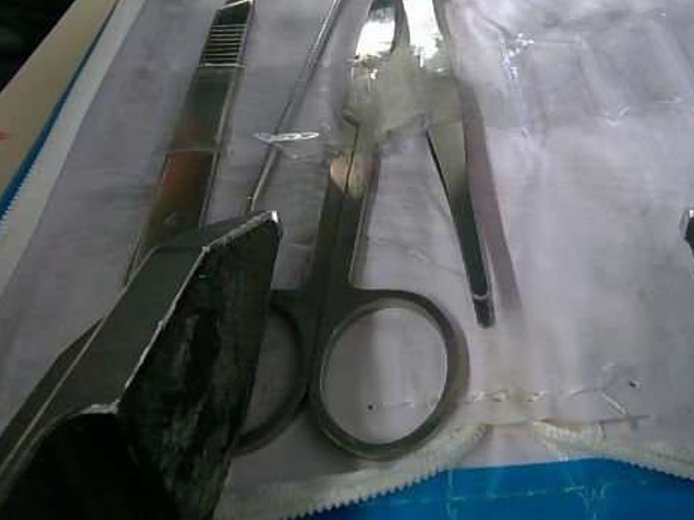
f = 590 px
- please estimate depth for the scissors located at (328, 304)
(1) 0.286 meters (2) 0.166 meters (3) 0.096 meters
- (3) 0.096 meters
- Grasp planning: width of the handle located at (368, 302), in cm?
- 2.2 centimeters
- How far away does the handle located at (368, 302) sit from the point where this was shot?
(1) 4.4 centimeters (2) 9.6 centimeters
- (2) 9.6 centimeters
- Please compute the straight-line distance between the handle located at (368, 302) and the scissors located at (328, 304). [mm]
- 7 millimeters
